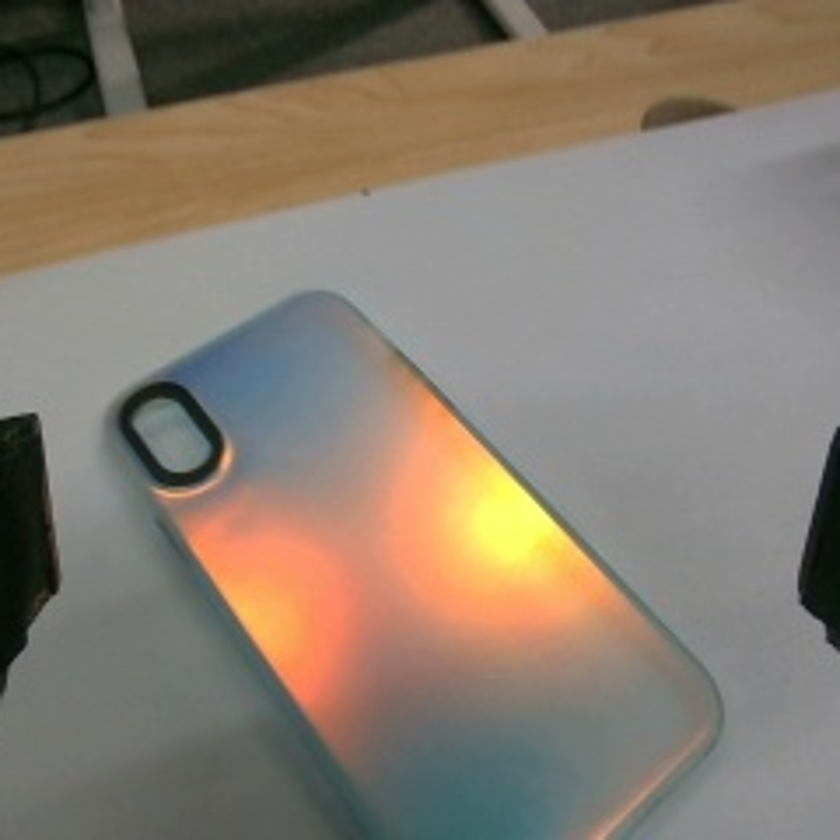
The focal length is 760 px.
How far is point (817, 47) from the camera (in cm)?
34.0
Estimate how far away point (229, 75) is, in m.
1.375
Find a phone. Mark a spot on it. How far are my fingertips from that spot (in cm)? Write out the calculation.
Where the fingertips would meet: at (421, 471), depth ≈ 11.4 cm
Phone: at (502, 705), depth ≈ 15.7 cm
Forward = object depth - fingertip depth = 15.7 - 11.4 = 4.3 cm
Right of the fingertips ≈ 2.0 cm
Down from the fingertips ≈ 5.1 cm
Distance = √(forward² + right² + down²) = √(4.3² + 2.0² + 5.1²) = 7.0 cm
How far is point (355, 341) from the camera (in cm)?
20.2
